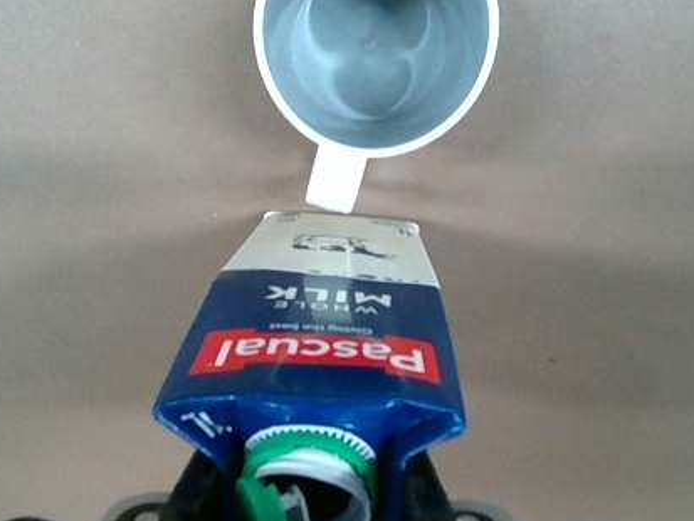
distance from camera to the spot at (466, 442) (m):
0.355
the spot at (610, 508) camera depth (m):
0.365
depth reading for the spot at (234, 130) (m):
0.313
which nearer the spot at (42, 207) or the spot at (436, 493):
spot at (436, 493)
distance from the spot at (580, 195) to the spot at (567, 424) (m):
0.125
measured depth of the spot at (567, 424) (m):
0.351
